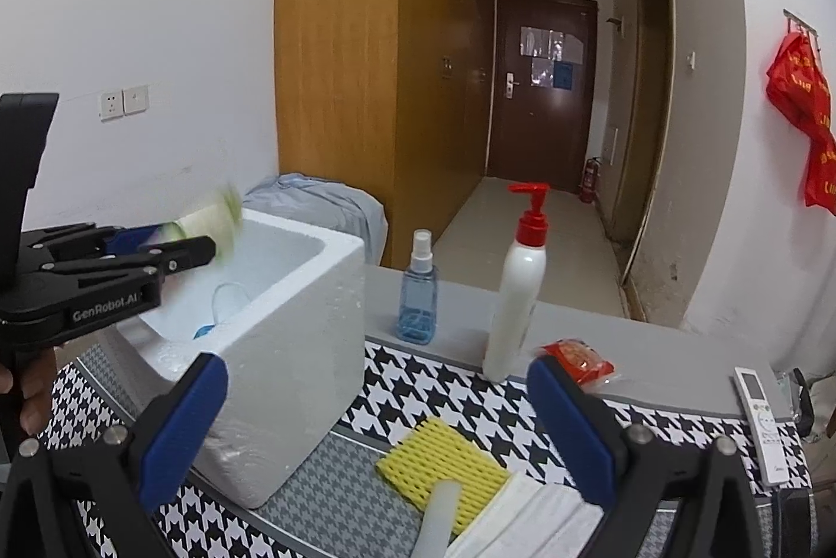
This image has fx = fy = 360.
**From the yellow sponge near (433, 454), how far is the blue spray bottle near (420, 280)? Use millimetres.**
Just about 175 mm.

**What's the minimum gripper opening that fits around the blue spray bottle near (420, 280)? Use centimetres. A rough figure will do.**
It measures about 4 cm.

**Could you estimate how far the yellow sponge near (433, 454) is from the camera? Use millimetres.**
Estimated at 256 mm.

